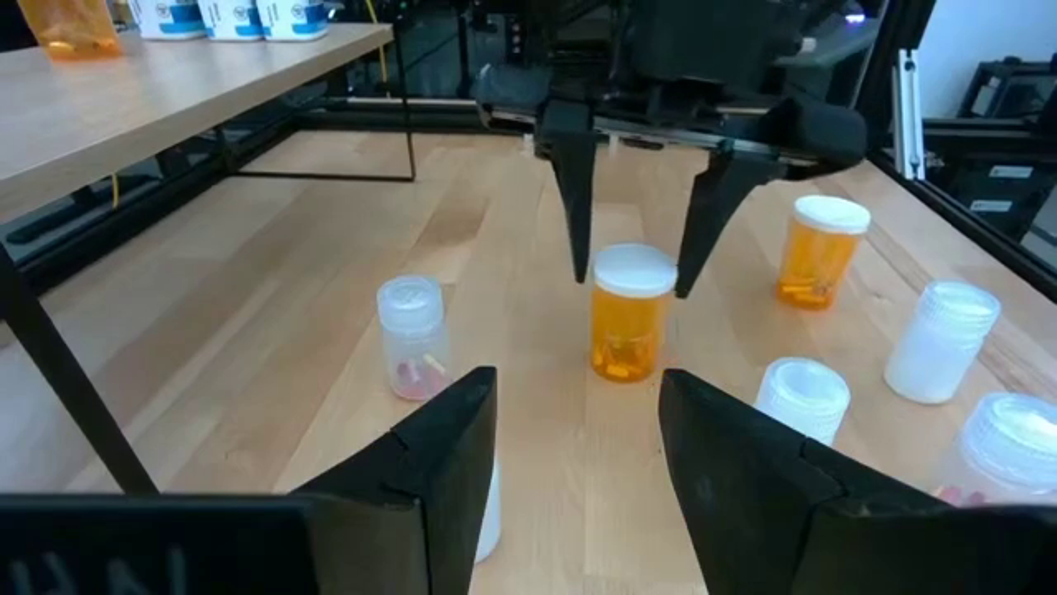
Q: If you faced the camera, which of your ears, left or right, would be nearer to the white bottle at 284,27?
(A) right (B) left
A: A
Q: If the white bottle at 284,27 tows the orange bottle at 831,220 behind it, which way is the pair heading in the image, left or right?
(A) left (B) right
A: A
Q: If the photo were a map with north at the top, would the white bottle at 284,27 be north of the orange bottle at 831,220?
(A) yes (B) no
A: A
